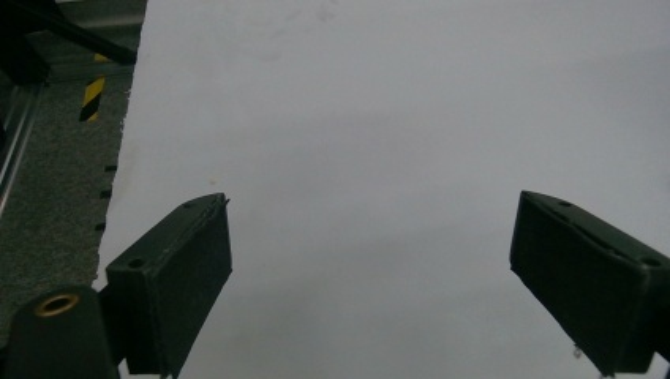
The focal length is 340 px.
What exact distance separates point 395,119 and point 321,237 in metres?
0.077

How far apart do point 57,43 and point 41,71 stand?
13.9cm

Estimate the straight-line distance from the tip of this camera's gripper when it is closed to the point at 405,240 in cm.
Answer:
3.9

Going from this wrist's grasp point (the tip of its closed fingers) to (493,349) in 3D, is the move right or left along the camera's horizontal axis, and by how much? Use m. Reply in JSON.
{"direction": "right", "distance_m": 0.047}

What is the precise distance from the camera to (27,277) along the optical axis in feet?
2.424

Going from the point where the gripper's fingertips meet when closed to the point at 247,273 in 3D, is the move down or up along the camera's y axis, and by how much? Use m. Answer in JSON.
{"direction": "down", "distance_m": 0.026}

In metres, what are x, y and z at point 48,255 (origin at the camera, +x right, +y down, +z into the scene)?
(-0.647, 0.147, 0.766)

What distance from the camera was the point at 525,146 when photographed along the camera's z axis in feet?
0.562

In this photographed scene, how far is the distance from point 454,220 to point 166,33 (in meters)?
0.210

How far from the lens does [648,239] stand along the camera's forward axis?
0.468 ft

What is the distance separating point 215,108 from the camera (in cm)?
18.6

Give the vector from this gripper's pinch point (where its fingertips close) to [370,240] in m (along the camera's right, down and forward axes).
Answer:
(0.005, 0.014, 0.031)

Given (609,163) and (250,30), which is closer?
(609,163)

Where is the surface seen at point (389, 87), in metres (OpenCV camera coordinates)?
(0.031, -0.058, 0.194)

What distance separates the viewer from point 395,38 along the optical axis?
21.8 cm

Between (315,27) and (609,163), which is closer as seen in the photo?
(609,163)

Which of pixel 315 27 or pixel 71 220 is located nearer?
pixel 315 27

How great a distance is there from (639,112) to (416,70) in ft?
0.397

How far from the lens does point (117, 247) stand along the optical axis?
140 millimetres

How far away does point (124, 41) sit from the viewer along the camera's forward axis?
3.471 feet

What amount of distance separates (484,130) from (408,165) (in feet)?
0.156

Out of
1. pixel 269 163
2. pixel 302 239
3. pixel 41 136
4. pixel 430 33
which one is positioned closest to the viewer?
pixel 302 239

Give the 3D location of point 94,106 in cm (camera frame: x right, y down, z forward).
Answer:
(-71.1, -24.6, 100.3)

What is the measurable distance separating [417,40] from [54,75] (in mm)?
1294

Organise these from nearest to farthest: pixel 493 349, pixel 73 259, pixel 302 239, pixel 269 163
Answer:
pixel 493 349, pixel 302 239, pixel 269 163, pixel 73 259

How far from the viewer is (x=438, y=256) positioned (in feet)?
0.461

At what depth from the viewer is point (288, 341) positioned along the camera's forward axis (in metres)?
0.123
